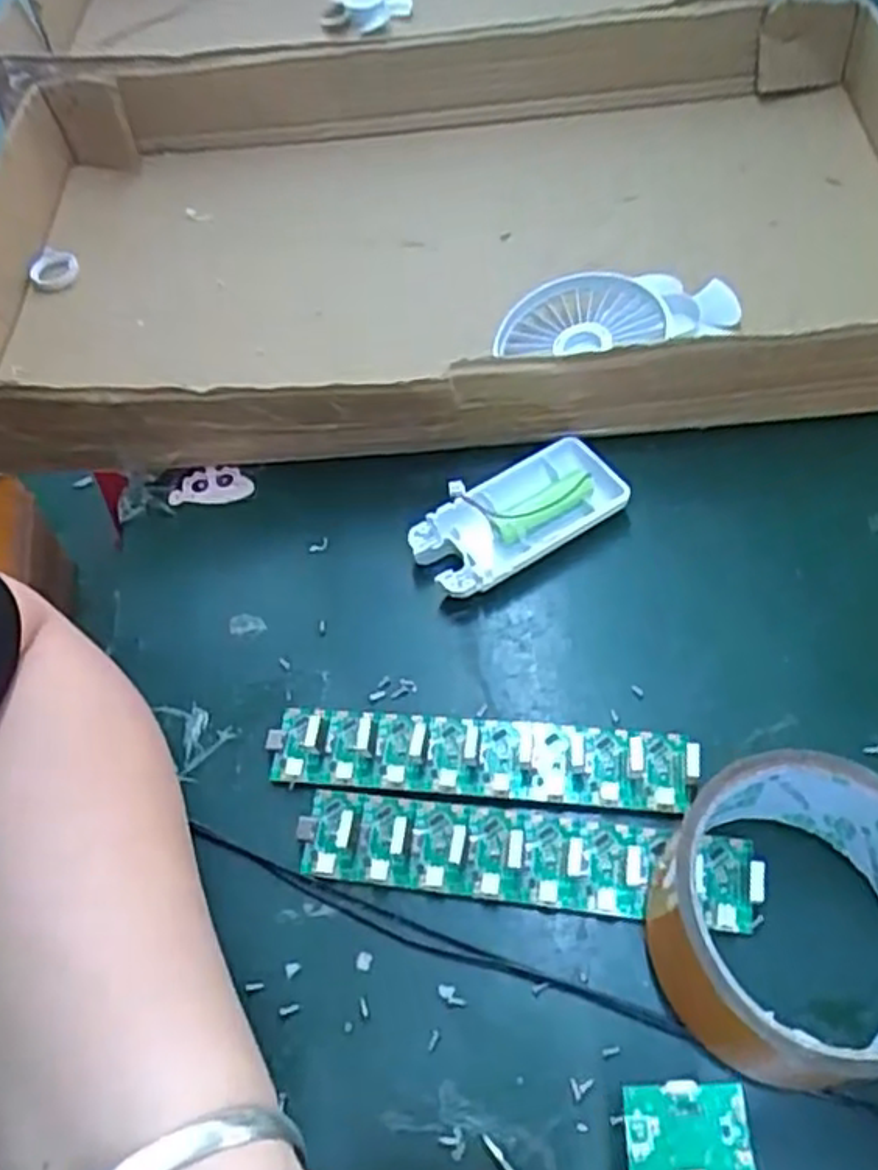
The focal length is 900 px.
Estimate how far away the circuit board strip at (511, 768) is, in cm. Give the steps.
Opposite edges: (267, 740), (700, 776)
Actual size: about 16.3 cm
Size in pixels = sqrt((700 - 267)^2 + (776 - 740)^2) = 434 px
Distance from the camera = focal length * actual size / size in pixels = 900 * 16.3 / 434 = 33.8 cm
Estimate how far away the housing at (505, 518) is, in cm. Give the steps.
Opposite edges: (420, 566), (600, 457)
Actual size: about 9.4 cm
Size in pixels = sqrt((600 - 420)^2 + (566 - 457)^2) = 210 px
Distance from the camera = focal length * actual size / size in pixels = 900 * 9.4 / 210 = 40.3 cm
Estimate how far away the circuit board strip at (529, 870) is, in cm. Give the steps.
Opposite edges: (299, 826), (765, 885)
Actual size: about 16.4 cm
Size in pixels = sqrt((765 - 299)^2 + (885 - 826)^2) = 470 px
Distance from the camera = focal length * actual size / size in pixels = 900 * 16.4 / 470 = 31.4 cm
